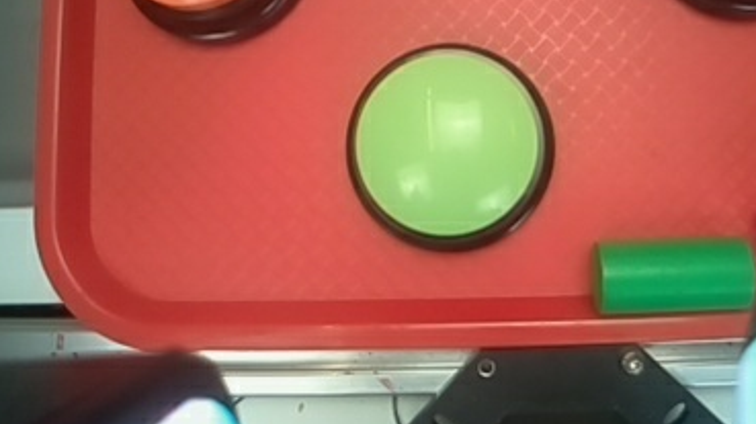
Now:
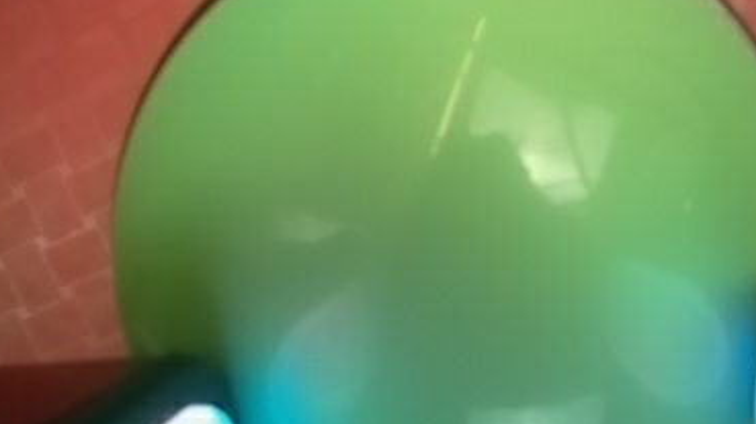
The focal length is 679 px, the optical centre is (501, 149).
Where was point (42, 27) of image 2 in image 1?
[299, 146]
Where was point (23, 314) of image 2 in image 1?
[324, 240]
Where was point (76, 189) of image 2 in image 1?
[328, 191]
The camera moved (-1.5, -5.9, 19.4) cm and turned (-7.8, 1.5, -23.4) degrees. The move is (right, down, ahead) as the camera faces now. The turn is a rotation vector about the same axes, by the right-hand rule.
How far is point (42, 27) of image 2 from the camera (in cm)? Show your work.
Same point in image 1: (299, 146)
Lens distortion: too large to triangulate
Estimated depth ≈ 9.2 cm
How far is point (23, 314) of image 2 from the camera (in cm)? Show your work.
Same point in image 1: (324, 240)
Lens distortion: too large to triangulate
Estimated depth ≈ 9.6 cm
